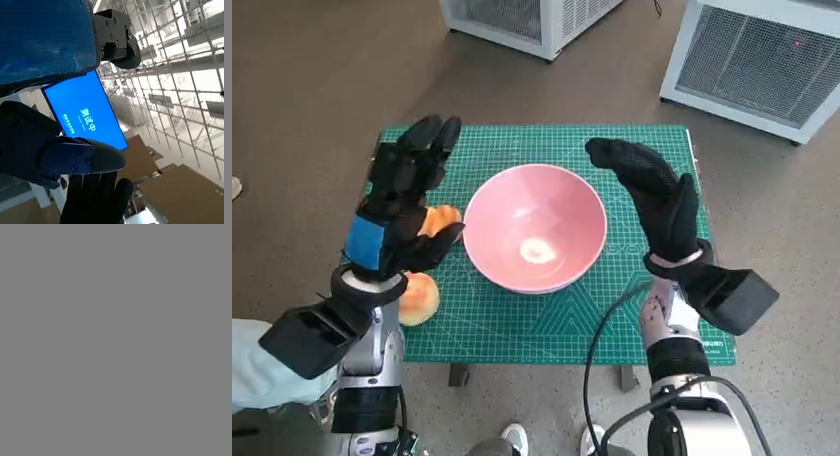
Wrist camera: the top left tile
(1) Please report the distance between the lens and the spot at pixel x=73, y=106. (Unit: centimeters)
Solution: 132 centimeters
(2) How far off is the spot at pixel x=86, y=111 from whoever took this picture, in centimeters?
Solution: 134 centimeters
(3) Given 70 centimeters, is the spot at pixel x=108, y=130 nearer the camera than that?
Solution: no
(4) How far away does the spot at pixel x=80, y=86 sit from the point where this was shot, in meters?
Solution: 1.33 meters
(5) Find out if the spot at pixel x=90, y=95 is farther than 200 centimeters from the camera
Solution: no
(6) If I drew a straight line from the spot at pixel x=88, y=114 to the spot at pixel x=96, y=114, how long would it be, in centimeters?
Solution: 5 centimeters
